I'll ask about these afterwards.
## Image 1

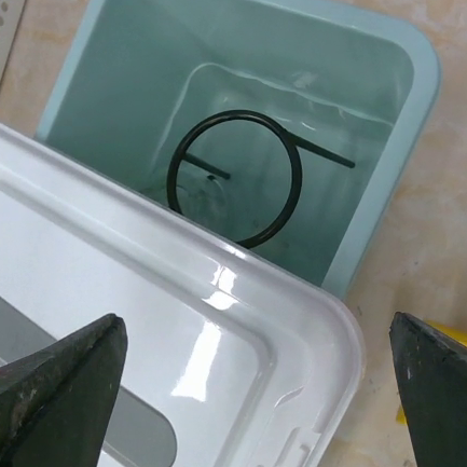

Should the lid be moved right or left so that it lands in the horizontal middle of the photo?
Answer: right
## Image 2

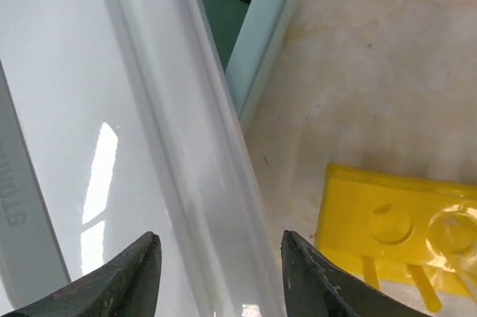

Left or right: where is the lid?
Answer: left
